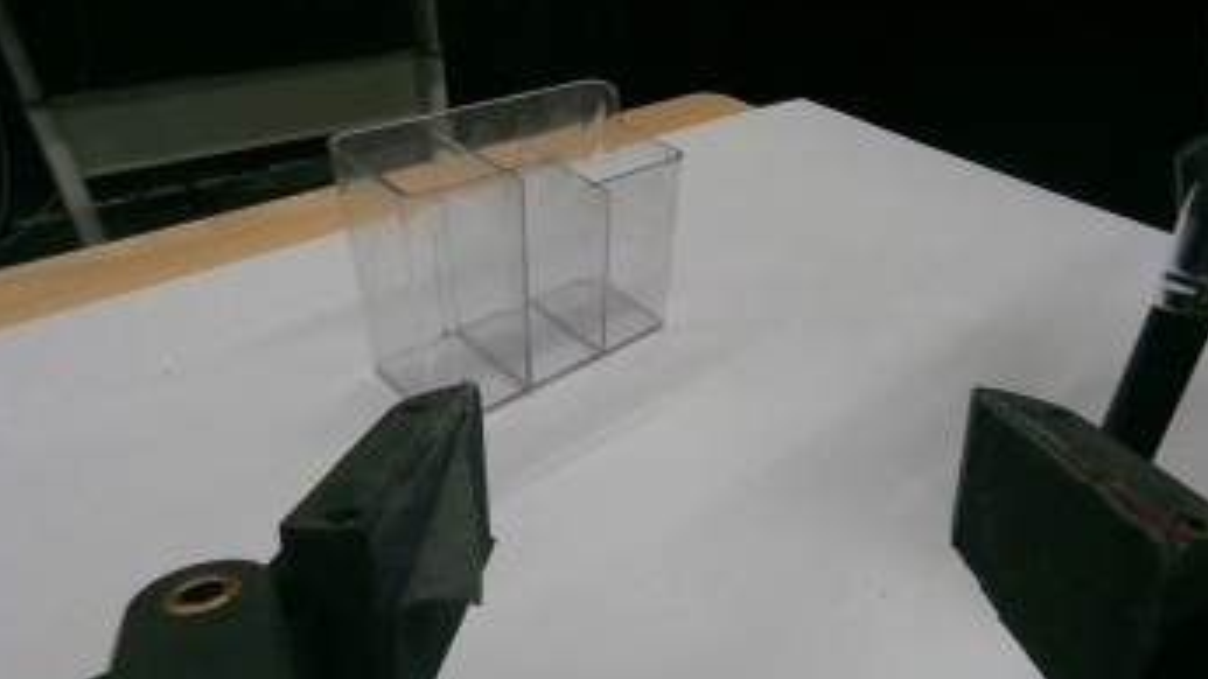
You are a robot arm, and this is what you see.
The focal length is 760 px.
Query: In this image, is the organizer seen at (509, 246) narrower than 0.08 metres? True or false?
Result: False.
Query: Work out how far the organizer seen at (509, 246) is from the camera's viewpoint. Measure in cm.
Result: About 27.6 centimetres.
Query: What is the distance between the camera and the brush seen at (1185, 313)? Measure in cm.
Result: About 20.6 centimetres.
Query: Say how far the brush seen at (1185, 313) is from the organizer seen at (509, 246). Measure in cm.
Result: About 21.1 centimetres.
